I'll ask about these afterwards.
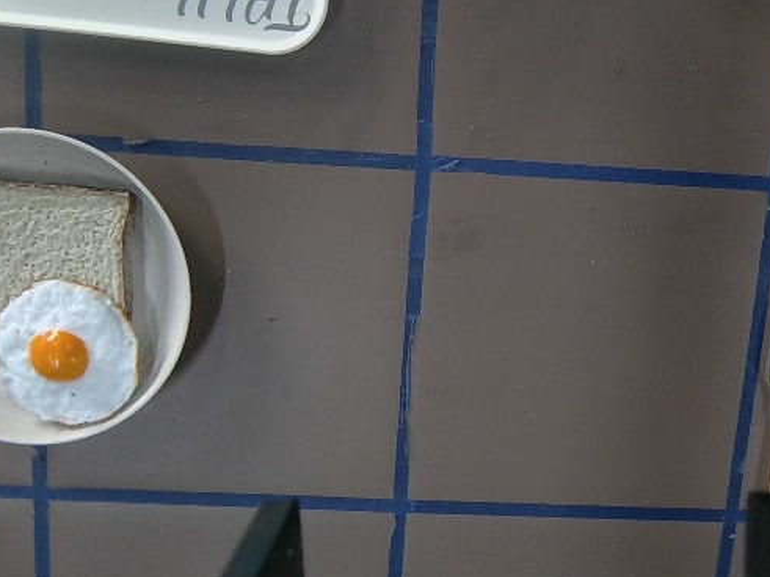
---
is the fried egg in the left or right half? left
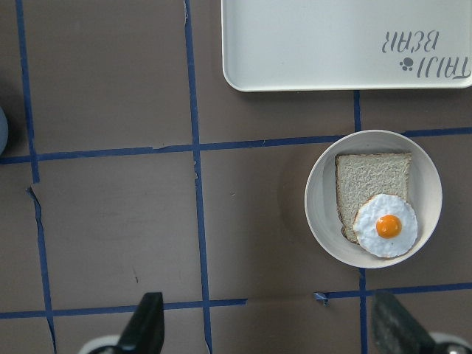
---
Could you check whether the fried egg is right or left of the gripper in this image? right
